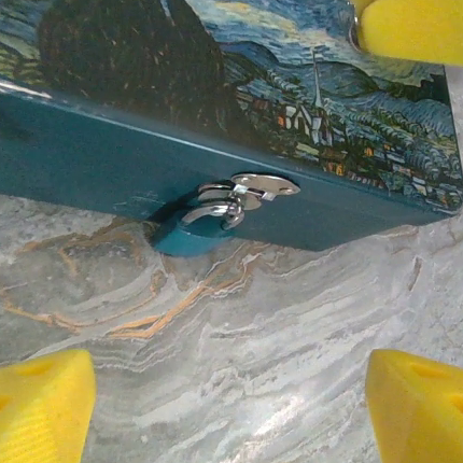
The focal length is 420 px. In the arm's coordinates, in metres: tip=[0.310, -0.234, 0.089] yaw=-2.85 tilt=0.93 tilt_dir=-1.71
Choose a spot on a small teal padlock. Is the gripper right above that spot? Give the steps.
Small teal padlock: at (202, 227)
Spot straight below the gripper: (131, 375)
Offset right in the image ≈ 0.014 m
Offset up in the image ≈ 0.051 m
Image right, in the arm's axes = (cos(yaw), sin(yaw)) = (cos(-2.85), sin(-2.85)) = (-0.958, -0.287)
Image up, in the arm's axes = (-sin(yaw), cos(yaw)) = (0.287, -0.958)
Move = offset right * image right + offset up * image up = 0.014 * (-0.958, -0.287) + 0.051 * (0.287, -0.958) = (0.001, -0.053) m
Goal = tip + move = (0.310, -0.234) + (0.001, -0.053) = (0.311, -0.287) m
Length of the move = sqrt(0.001^2 + (-0.053)^2) = 0.053 m
Lined up (within 0.02 m)? 0.053 >= 0.02, so no
